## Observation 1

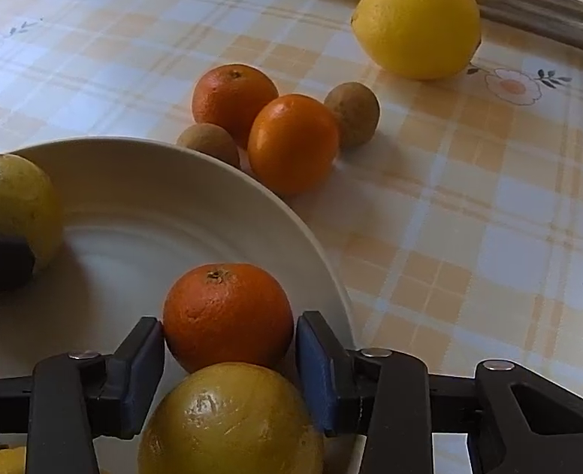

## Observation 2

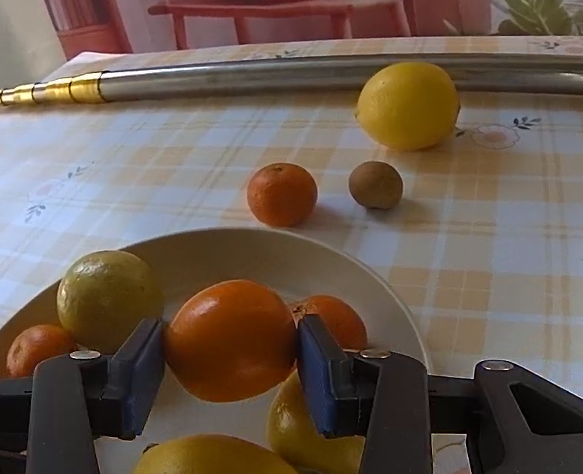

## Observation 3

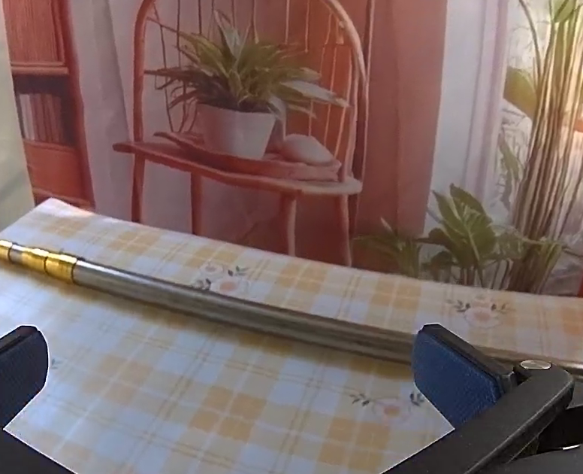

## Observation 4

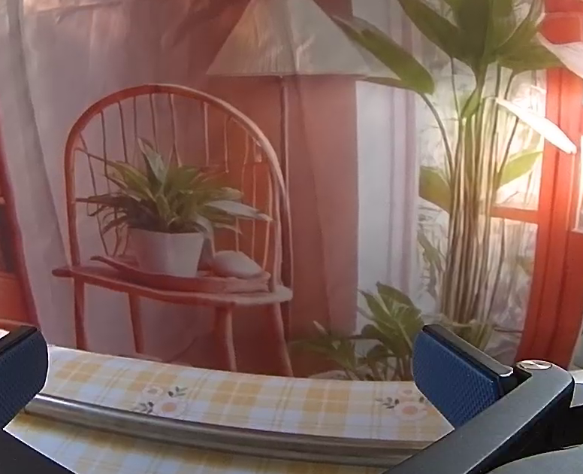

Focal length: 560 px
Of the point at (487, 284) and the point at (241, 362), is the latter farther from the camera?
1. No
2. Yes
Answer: 2.
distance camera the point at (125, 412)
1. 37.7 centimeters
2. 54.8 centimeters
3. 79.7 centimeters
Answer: 2.
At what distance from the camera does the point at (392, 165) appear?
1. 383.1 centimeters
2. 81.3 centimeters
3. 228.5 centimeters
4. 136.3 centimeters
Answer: 2.
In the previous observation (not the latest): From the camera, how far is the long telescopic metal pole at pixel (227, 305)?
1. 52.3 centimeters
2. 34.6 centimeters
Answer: 1.
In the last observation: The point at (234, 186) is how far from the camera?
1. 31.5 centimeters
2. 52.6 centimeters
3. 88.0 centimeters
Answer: 3.
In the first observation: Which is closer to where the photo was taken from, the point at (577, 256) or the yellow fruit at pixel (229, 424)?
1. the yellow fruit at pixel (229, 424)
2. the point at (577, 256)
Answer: 1.
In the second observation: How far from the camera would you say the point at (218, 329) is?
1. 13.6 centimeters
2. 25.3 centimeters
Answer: 1.
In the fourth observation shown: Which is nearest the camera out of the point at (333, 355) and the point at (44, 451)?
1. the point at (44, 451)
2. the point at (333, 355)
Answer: 1.
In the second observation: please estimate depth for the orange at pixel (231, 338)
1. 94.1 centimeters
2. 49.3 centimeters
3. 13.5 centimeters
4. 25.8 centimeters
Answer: 3.
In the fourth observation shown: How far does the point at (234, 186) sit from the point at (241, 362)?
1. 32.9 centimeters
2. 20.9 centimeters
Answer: 1.
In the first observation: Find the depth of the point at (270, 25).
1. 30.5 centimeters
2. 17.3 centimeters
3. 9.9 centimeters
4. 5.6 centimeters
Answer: 1.
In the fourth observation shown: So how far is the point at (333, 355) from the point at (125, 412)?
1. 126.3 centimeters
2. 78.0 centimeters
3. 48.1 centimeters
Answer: 3.
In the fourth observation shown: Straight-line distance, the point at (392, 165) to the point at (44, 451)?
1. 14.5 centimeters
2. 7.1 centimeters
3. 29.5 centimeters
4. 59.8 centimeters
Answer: 4.
